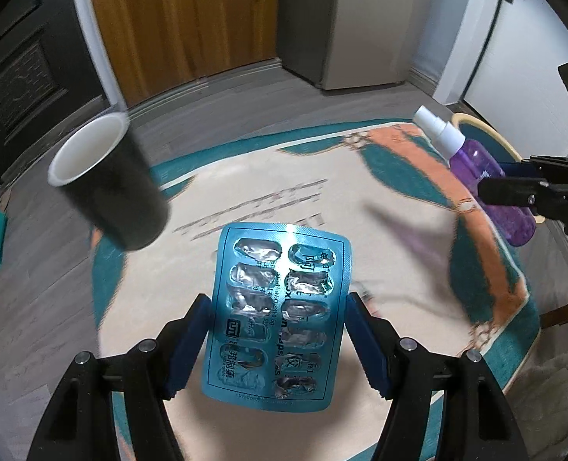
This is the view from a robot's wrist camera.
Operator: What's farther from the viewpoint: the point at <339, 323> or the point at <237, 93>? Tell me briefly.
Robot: the point at <237, 93>
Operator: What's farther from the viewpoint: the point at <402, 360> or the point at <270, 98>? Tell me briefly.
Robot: the point at <270, 98>
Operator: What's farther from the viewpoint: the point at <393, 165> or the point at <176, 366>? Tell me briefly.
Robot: the point at <393, 165>
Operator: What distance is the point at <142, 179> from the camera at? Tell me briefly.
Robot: About 17.5 centimetres.
